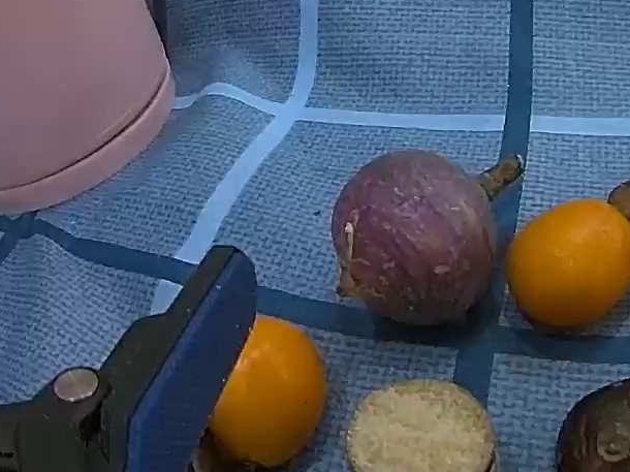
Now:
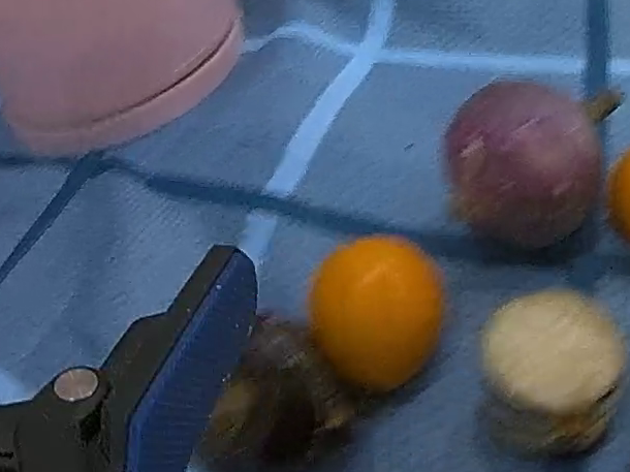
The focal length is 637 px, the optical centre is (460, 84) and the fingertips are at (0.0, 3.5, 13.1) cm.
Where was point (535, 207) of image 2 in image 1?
[420, 286]
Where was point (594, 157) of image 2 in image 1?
[483, 233]
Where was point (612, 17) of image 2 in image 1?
[538, 70]
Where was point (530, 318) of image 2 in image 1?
[398, 407]
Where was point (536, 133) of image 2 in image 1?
[421, 209]
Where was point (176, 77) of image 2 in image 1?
[103, 139]
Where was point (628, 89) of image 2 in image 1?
[549, 148]
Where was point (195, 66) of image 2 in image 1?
[126, 125]
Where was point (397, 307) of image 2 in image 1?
[276, 386]
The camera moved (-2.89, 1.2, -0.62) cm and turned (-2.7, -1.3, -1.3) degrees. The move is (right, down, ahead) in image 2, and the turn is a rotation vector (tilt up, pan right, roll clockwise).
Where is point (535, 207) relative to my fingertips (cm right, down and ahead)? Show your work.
Match in image 1: (420, 286)
Lens distortion: small
Without the rotation = (420, 286) rotated by (2.7, 1.3, 1.3) degrees = (431, 252)
Parallax in x = 431 - 535 = -104 px
Pixels from centre = 431 - 460 = -29 px
Depth = (focal length * move right - pixels from centre * move ahead) / parallax = (637 * (-2.89) - (-29) * (-0.62)) / (-104) = (-1840.93 - 17.98) / (-104) = -1858.91 / (-104) = 17.9 cm
Right of the camera = (x - centre x) * depth / focal length = (535 - 460) * 17.9 / 637 = 2.1 cm
Down from the camera = (y - centre y) * depth / focal length = (207 - 84) * 17.9 / 637 = 3.5 cm
From the fingertips = (right, down, depth) - fingertips = (2.1, 3.5, 17.9) - (0.0, 3.5, 13.1) = (2.1, 0.0, 4.8) cm
Between the fingers? no
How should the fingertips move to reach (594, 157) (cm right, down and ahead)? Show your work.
Match in image 1: (483, 233)
Lens distortion: small
Without the rotation = (483, 233) rotated by (2.7, 1.3, 1.3) degrees = (494, 202)
Parallax in x = 494 - 594 = -100 px
Pixels from centre = 494 - 460 = 34 px
Depth = (focal length * move right - pixels from centre * move ahead) / parallax = (637 * (-2.89) - 34 * (-0.62)) / (-100) = (-1840.93 - (-21.08)) / (-100) = -1819.85 / (-100) = 18.2 cm
Right of the camera = (x - centre x) * depth / focal length = (594 - 460) * 18.2 / 637 = 3.8 cm
Down from the camera = (y - centre y) * depth / focal length = (157 - 84) * 18.2 / 637 = 2.1 cm
From the fingertips = (right, down, depth) - fingertips = (3.8, 2.1, 18.2) - (0.0, 3.5, 13.1) = (3.8, -1.4, 5.1) cm
Between the fingers? no
